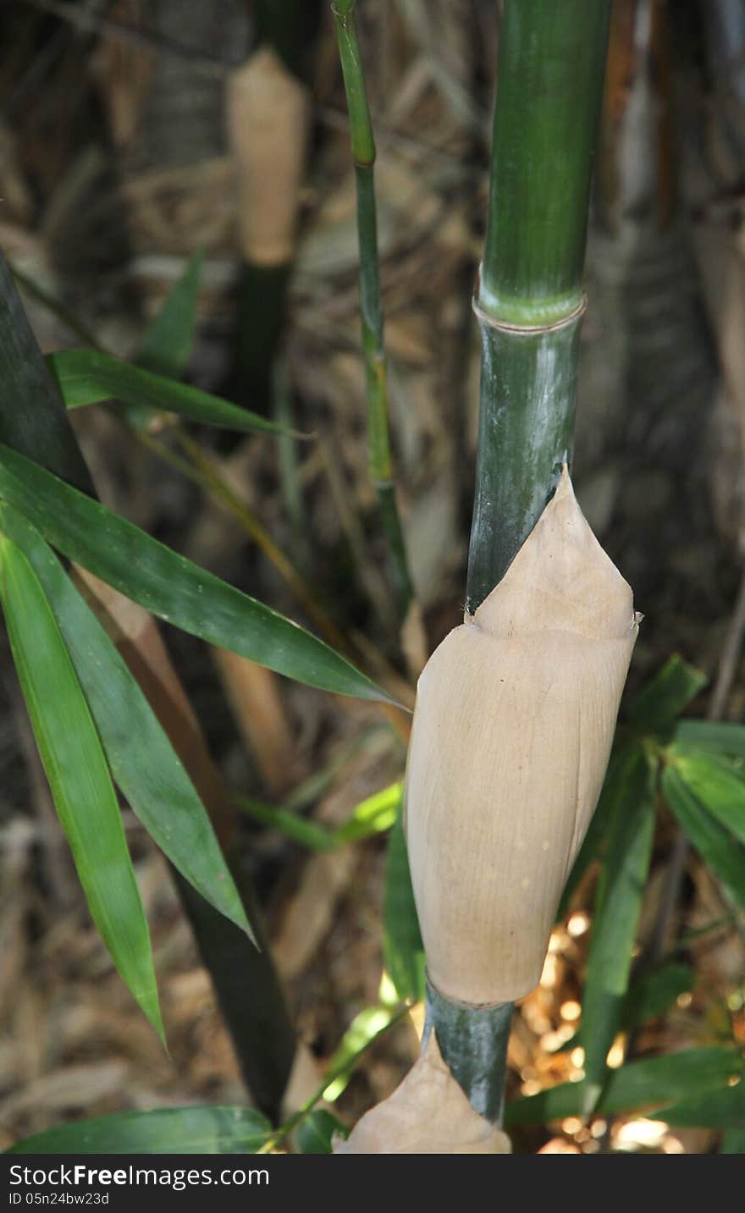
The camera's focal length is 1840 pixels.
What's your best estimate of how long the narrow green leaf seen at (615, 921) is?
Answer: 20.8 cm.
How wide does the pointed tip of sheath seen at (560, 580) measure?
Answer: 6.7 cm wide.
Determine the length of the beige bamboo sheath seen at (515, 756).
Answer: That's around 22.9 cm.
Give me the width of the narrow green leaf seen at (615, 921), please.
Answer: I'd estimate 2.5 cm.
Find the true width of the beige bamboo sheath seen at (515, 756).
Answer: Just about 8.2 cm.
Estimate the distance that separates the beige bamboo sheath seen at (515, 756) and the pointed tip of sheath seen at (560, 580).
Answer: They're about 7.9 cm apart.
